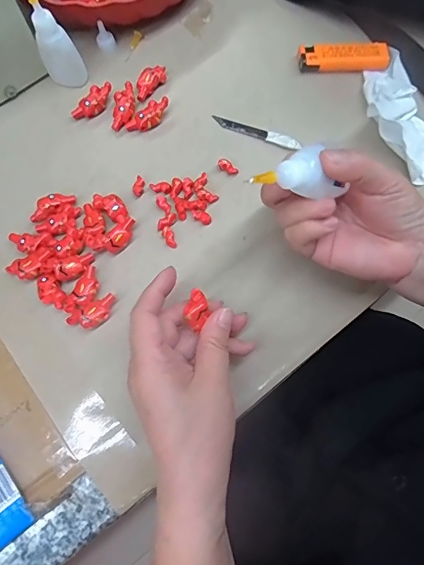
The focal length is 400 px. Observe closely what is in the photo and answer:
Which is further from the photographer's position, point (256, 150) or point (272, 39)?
point (272, 39)

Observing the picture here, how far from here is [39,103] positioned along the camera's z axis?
0.368 m

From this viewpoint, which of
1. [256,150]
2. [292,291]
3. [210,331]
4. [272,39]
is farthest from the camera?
[272,39]

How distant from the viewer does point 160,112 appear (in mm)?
350

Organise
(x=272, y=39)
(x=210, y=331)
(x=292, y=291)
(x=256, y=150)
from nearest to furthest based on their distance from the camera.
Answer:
(x=210, y=331) < (x=292, y=291) < (x=256, y=150) < (x=272, y=39)

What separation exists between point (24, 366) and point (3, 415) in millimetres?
37

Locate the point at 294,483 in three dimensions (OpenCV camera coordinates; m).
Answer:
(0.064, 0.156, 0.315)

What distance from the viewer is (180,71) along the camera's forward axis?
37.8 cm

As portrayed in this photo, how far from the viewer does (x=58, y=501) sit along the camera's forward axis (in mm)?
283

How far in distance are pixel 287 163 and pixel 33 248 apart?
0.209 m

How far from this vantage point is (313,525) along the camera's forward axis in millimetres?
263

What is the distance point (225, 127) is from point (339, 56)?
0.402 ft

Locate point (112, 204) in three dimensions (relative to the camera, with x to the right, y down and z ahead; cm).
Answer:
(-8.0, -6.4, 32.7)

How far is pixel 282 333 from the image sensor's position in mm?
312

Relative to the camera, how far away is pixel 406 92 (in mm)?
330

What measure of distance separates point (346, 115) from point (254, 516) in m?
0.339

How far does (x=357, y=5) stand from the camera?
37.7cm

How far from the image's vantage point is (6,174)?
0.350 m

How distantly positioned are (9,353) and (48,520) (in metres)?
0.121

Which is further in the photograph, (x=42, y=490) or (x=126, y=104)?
(x=126, y=104)

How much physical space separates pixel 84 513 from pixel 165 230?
214 millimetres

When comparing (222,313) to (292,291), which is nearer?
(222,313)

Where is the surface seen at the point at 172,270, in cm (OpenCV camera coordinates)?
(-2.6, -0.8, 27.1)
